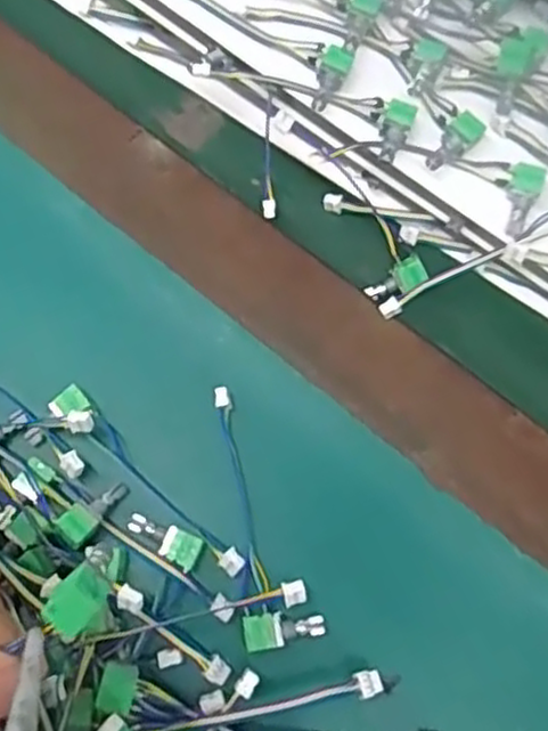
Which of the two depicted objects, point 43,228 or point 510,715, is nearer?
point 510,715

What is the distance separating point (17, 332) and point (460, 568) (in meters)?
0.196

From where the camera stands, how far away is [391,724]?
294mm

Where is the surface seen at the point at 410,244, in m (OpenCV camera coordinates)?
(0.060, -0.054, 0.357)

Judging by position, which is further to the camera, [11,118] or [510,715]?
[11,118]

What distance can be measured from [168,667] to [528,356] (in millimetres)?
195

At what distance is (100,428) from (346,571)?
0.109m

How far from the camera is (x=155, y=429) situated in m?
0.321

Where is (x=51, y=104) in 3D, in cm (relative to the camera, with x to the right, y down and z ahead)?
(-10.3, -12.1, 36.4)

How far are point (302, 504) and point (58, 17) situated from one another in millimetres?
269

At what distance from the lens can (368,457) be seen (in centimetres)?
31.9

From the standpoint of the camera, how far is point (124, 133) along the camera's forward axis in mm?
359

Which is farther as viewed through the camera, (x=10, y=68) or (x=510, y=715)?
(x=10, y=68)

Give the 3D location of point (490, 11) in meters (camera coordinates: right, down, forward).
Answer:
(0.092, -0.150, 0.336)

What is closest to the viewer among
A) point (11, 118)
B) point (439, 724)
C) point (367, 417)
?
point (439, 724)

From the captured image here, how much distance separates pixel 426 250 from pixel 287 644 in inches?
6.80

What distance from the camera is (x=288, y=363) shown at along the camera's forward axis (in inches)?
12.97

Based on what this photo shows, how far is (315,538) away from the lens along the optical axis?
30.9cm

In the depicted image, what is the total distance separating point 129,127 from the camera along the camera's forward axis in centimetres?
35.9

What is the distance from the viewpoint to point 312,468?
1.042ft

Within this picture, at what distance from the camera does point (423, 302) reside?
36.7cm

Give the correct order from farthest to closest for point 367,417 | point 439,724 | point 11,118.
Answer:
point 11,118, point 367,417, point 439,724

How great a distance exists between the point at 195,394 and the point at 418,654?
4.90 inches
